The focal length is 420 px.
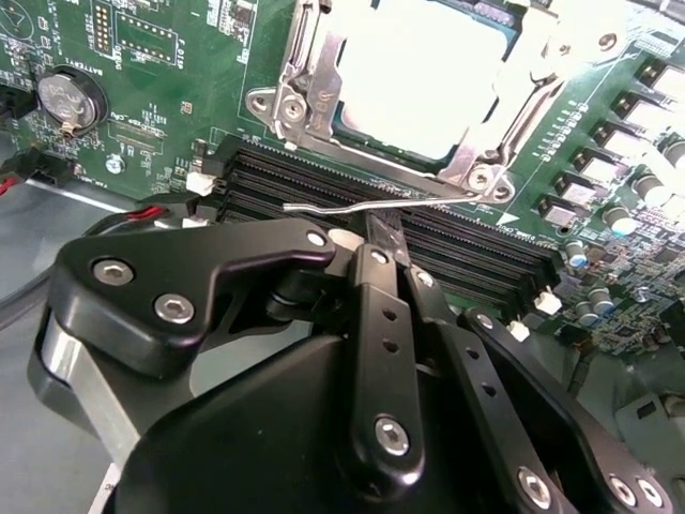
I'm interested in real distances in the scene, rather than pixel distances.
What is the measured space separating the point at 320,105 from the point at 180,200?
0.063 meters

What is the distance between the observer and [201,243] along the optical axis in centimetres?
9.0

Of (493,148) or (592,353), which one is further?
(592,353)

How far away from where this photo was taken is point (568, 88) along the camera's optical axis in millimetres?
131

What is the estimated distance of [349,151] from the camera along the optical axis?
0.484 ft

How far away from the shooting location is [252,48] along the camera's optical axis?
0.136 m

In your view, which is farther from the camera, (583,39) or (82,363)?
(583,39)

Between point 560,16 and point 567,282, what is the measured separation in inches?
3.63

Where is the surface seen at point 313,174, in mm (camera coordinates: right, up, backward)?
(-11, 30, -158)

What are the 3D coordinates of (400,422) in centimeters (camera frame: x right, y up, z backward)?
(0.9, -2.7, -6.7)

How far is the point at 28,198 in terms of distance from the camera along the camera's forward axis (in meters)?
0.170

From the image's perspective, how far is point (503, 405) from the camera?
0.081 m

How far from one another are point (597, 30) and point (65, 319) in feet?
0.487

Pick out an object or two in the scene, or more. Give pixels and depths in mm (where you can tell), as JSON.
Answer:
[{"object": "coin battery", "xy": [70, 96], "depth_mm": 149}, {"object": "thin wire locking lever", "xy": [369, 206]}, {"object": "silvery cpu cover", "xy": [310, 80], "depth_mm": 134}]

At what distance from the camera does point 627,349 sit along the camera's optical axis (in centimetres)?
20.8

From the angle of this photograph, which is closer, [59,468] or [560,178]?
[59,468]

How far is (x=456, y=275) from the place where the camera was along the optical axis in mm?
184

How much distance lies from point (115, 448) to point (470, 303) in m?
0.160
